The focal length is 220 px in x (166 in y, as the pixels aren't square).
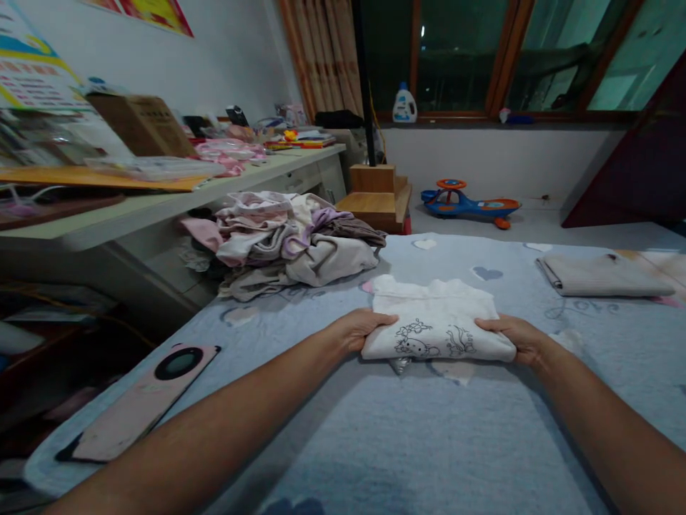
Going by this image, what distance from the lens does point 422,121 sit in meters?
1.640

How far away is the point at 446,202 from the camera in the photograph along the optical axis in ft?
6.268

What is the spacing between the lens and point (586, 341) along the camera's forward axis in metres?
0.282

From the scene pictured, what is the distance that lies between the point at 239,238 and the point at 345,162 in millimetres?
1152

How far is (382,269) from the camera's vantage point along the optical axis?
0.574m

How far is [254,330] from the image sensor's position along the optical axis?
1.564ft

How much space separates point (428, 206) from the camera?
6.242ft

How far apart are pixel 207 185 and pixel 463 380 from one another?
0.700 meters

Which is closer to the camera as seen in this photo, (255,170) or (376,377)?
(376,377)

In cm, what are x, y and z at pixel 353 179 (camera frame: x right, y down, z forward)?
(4.7, -44.4, 95.9)

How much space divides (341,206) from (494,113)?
172.9 centimetres

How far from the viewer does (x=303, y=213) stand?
1.709 ft

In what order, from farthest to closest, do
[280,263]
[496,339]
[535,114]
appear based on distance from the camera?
[535,114]
[280,263]
[496,339]

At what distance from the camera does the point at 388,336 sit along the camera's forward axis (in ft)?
1.125

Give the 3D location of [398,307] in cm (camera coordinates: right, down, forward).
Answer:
(10.0, 12.0, 39.3)

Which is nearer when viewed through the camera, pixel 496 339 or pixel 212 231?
pixel 496 339

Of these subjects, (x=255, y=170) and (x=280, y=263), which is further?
(x=255, y=170)

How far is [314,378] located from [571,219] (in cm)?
229.2

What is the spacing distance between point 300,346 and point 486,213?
6.251ft

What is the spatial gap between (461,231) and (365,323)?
176.4 centimetres

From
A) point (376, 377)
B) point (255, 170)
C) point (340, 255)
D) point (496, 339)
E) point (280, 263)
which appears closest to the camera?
point (496, 339)

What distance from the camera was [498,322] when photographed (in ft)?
1.014

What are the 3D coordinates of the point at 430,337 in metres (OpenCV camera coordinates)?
(0.128, 0.158, 0.312)
